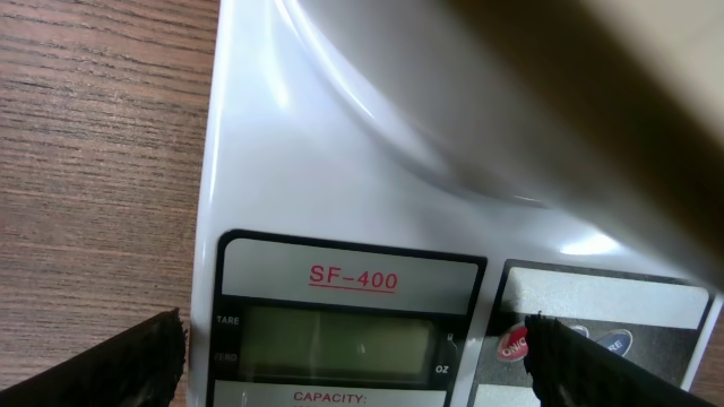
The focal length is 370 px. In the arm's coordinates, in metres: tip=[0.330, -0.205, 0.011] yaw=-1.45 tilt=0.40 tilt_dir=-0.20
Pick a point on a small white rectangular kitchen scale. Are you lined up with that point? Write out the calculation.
Small white rectangular kitchen scale: pixel (373, 276)
Where the gripper would land: (358, 331)
Gap right in the picture ≈ 0.004 m
Gap up in the picture ≈ 0.016 m
Picture right, in the arm's axes = (cos(yaw), sin(yaw)) = (cos(-1.45), sin(-1.45)) = (0.121, -0.993)
Picture up, in the arm's axes = (-sin(yaw), cos(yaw)) = (0.993, 0.121)
Move = gap right * picture right + gap up * picture up = 0.004 * (0.121, -0.993) + 0.016 * (0.993, 0.121) = (0.016, -0.002) m
Goal = tip + move = (0.330, -0.205) + (0.016, -0.002) = (0.346, -0.207) m
Distance to move = sqrt(0.016^2 + (-0.002)^2) = 0.016 m
Lined up (within 0.02 m)? 0.016 < 0.02, so yes
